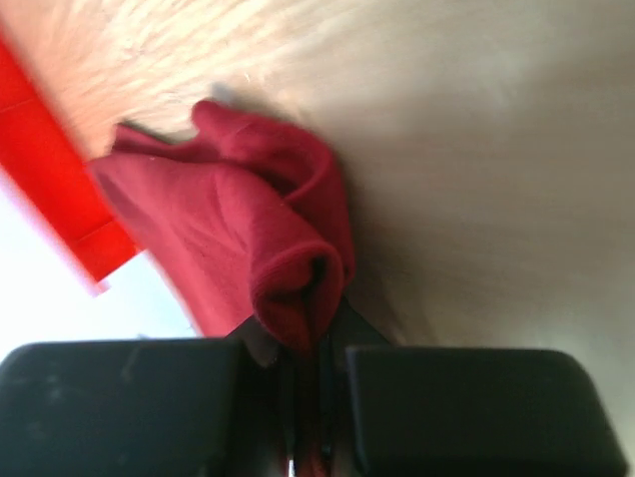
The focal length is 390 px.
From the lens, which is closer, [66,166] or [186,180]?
[186,180]

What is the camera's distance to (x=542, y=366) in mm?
34

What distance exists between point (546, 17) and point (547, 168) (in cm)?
2.3

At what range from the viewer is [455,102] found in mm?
71

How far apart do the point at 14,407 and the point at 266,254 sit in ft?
0.217

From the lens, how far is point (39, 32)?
9.77 inches

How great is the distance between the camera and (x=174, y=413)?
0.104 ft

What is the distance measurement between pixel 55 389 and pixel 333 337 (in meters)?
0.062

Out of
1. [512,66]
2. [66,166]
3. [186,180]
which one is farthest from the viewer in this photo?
[66,166]

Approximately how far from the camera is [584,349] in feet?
0.269

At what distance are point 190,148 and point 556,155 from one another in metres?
0.131

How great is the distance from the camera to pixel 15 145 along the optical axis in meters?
0.382

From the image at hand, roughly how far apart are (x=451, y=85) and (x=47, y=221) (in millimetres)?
462

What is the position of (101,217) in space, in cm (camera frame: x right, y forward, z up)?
(-24.9, 45.0, 2.4)

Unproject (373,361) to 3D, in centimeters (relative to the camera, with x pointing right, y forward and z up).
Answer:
(0.6, 3.9, -1.2)

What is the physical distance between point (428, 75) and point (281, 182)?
55 millimetres

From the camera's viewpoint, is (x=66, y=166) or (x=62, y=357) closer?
(x=62, y=357)

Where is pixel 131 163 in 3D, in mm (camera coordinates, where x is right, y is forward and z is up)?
(-96, 201, 39)

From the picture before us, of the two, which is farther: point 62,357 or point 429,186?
point 429,186

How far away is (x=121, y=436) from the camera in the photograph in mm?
30

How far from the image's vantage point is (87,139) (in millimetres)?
341

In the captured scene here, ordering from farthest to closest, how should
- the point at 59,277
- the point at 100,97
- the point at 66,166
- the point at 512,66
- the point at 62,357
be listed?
the point at 59,277, the point at 66,166, the point at 100,97, the point at 512,66, the point at 62,357

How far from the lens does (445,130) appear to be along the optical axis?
76 millimetres
